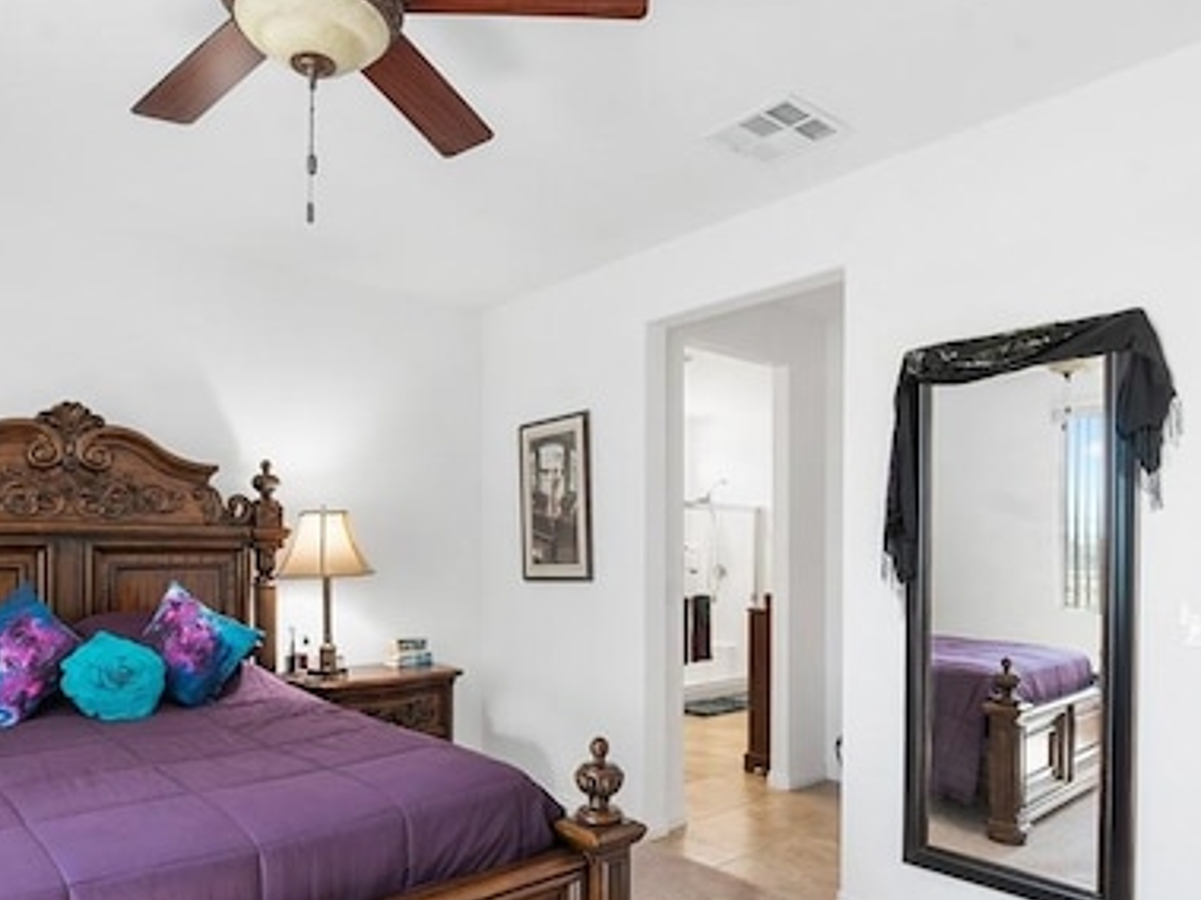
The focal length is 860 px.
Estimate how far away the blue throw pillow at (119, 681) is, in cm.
284.2
